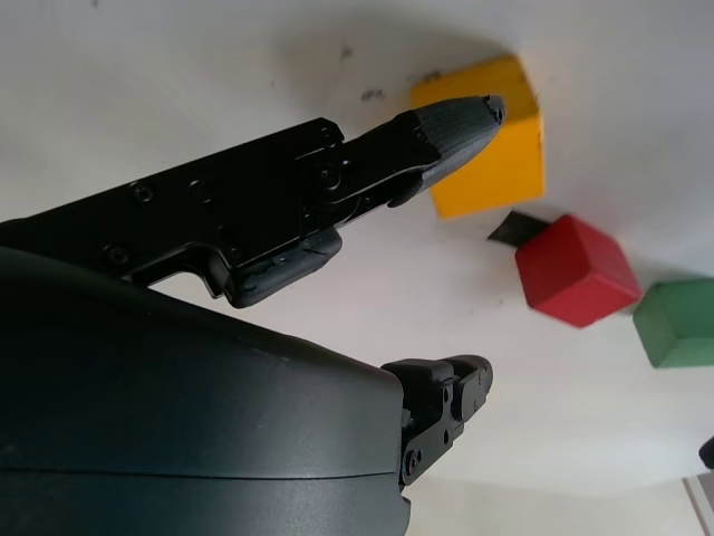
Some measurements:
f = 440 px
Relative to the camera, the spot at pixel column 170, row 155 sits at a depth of 240 millimeters.
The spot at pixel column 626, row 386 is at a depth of 454 millimeters.
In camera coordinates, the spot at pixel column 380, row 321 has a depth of 368 millimeters.
